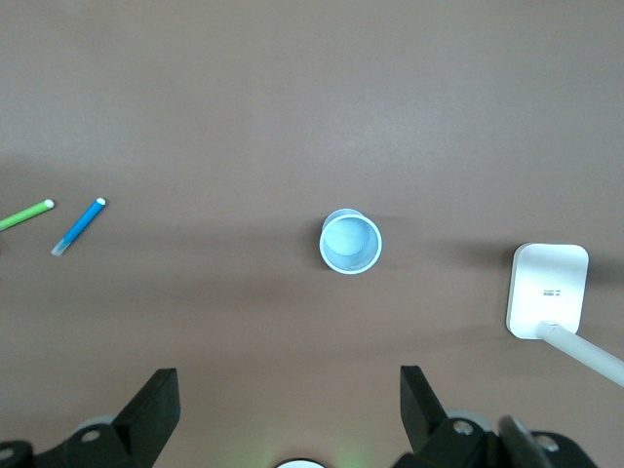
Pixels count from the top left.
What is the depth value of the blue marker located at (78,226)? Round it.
approximately 25 inches
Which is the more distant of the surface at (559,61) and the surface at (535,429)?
the surface at (535,429)
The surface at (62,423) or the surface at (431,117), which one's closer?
the surface at (431,117)
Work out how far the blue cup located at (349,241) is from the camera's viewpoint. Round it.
approximately 25 inches
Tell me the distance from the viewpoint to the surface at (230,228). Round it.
approximately 25 inches
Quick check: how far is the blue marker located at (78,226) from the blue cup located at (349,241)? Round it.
approximately 18 inches
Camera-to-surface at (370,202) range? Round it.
approximately 25 inches
